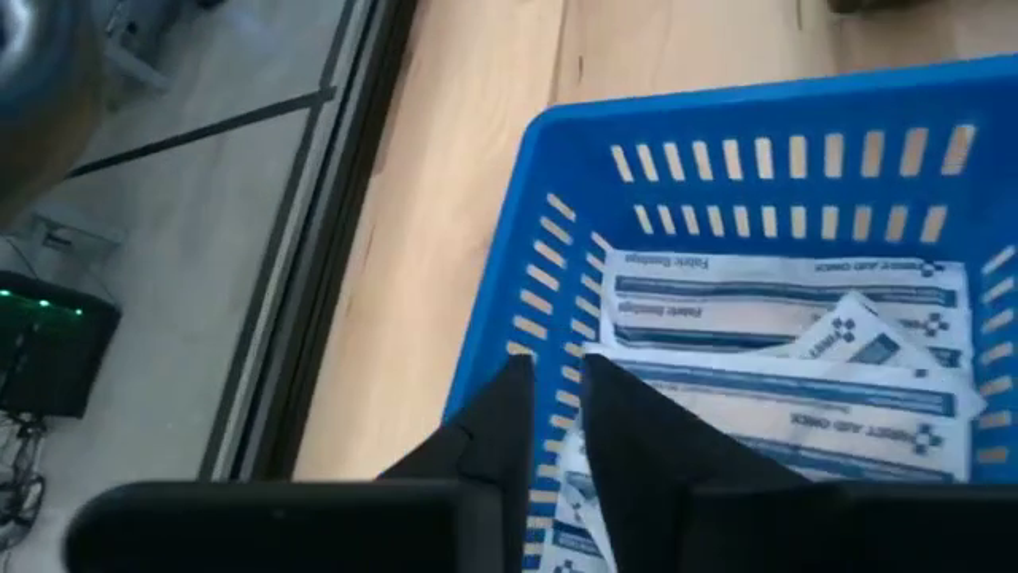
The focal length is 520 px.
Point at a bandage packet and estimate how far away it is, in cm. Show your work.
Pixel: (719, 303)
Edges: (785, 343), (791, 257)
Size in the image = √((791 - 785)² + (343 - 257)²) = 86 px
Actual size ≈ 2.3 cm
Depth = focal length × actual size / size in the image = 520 × 2.3 / 86 = 13.9 cm
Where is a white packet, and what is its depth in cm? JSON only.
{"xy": [850, 420], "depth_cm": 11.7}
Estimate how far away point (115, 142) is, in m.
2.849
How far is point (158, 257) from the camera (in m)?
2.138
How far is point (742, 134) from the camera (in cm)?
11.1
